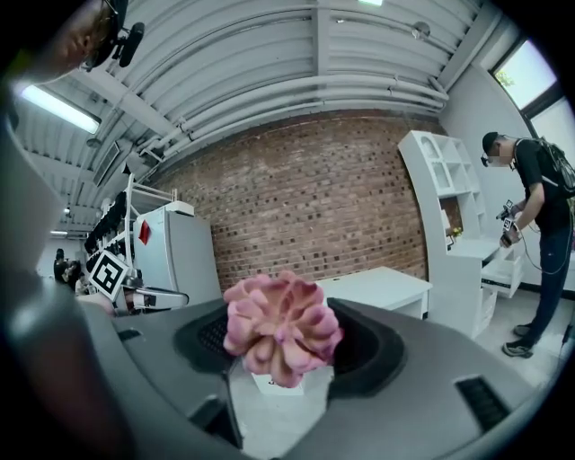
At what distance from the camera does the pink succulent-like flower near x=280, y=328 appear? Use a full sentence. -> The z-distance from the camera to the pink succulent-like flower near x=280, y=328 is 0.06 metres.
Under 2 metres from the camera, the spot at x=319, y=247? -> yes
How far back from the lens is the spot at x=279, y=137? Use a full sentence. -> Relative to the camera, the spot at x=279, y=137 sits at a depth of 1.32 metres.
